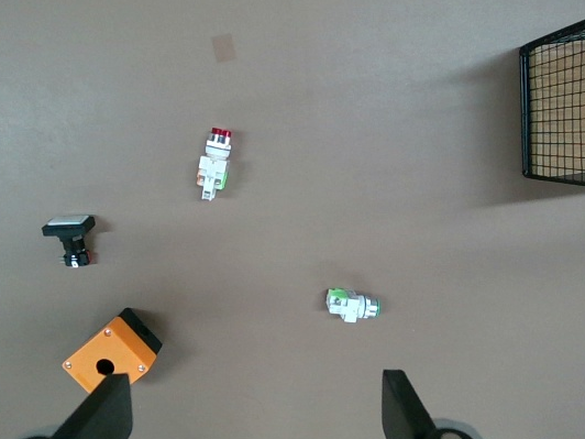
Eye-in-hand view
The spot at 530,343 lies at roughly 570 millimeters from the camera.
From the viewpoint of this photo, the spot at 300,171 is 520 millimeters away.
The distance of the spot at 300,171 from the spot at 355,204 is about 79 millimeters.
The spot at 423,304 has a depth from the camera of 555 millimeters.
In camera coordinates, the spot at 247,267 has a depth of 540 millimeters.
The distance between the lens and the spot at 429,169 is 524 millimeters.
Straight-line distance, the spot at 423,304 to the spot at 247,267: 233 millimeters.
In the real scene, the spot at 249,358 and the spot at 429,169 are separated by 334 millimeters, point to point.
